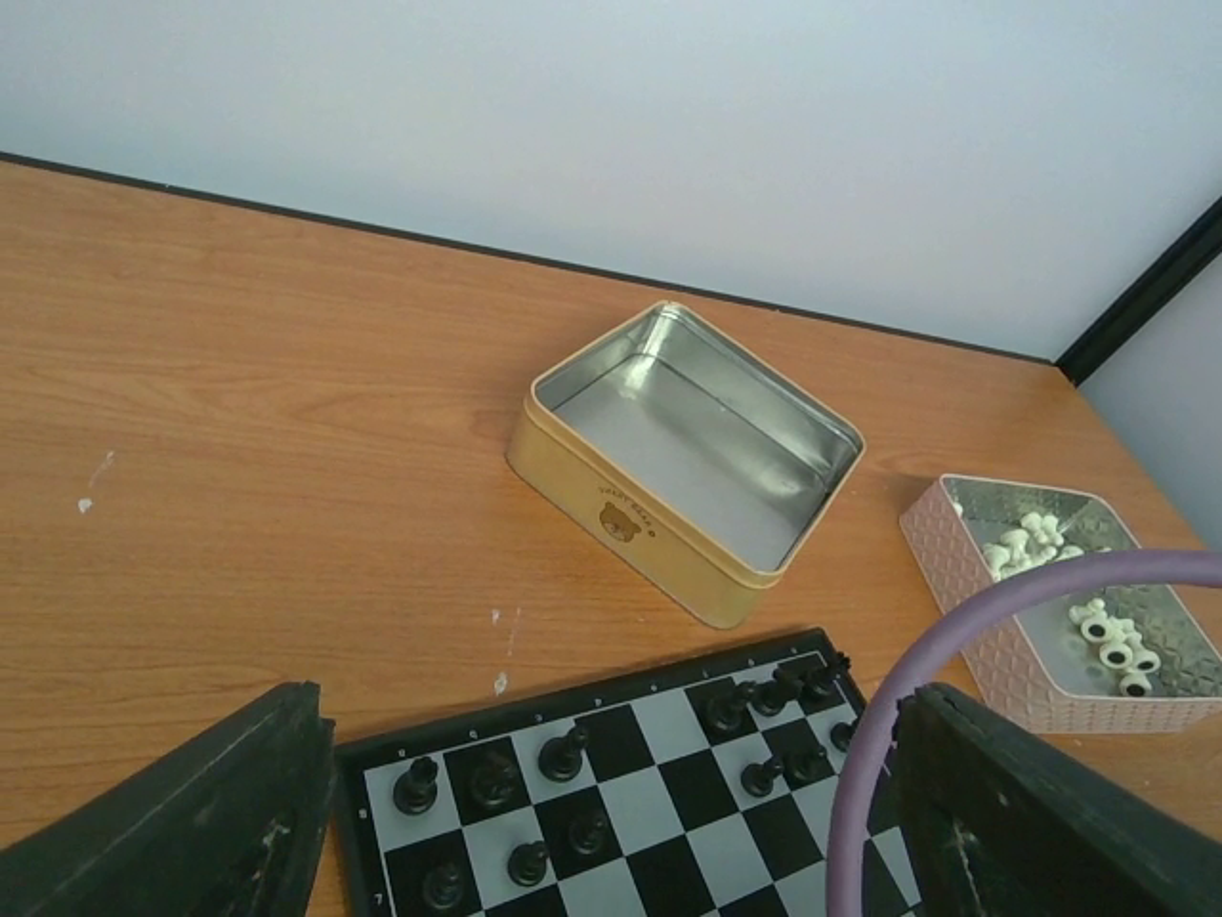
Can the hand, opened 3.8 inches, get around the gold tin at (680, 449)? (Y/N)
N
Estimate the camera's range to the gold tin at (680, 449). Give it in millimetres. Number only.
529
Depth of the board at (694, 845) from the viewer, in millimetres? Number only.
329
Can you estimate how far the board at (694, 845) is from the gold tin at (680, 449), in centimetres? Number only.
26.8
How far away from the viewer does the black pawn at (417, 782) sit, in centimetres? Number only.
29.0
